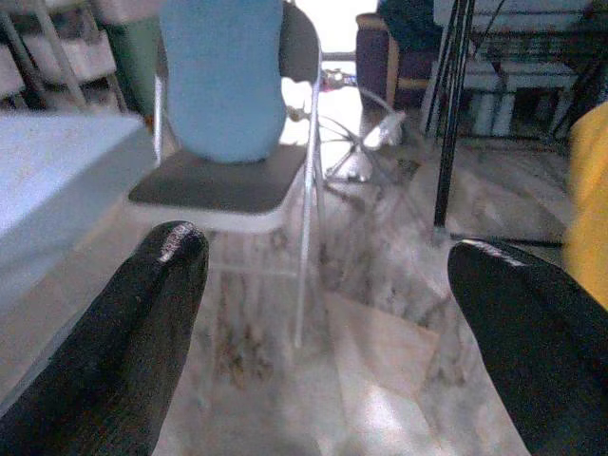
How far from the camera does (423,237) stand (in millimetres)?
1238

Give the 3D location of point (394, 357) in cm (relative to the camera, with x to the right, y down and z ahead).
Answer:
(20.5, 30.2, 90.0)

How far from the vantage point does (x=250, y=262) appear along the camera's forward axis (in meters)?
1.151

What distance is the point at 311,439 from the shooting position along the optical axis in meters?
0.772

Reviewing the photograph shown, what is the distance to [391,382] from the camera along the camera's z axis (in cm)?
85.5

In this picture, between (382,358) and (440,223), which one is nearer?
(382,358)

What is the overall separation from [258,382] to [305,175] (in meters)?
0.478

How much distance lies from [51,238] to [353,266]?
932 millimetres

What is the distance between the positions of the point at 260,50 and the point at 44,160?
59.9 centimetres

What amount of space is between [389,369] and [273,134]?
0.595 m

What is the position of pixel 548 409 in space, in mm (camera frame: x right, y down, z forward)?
(43, 33, 69)

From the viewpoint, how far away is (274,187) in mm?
795

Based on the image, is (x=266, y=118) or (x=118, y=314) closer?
(x=118, y=314)

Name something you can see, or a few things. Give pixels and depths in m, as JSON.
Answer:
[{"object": "blue chair", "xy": [229, 85], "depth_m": 0.818}, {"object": "marble floor", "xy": [380, 266], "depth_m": 1.140}]

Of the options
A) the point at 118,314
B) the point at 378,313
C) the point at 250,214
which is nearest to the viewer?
the point at 118,314

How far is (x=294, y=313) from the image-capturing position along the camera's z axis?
100.6 centimetres

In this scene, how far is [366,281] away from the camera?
1093mm

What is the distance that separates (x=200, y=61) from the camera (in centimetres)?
81.5
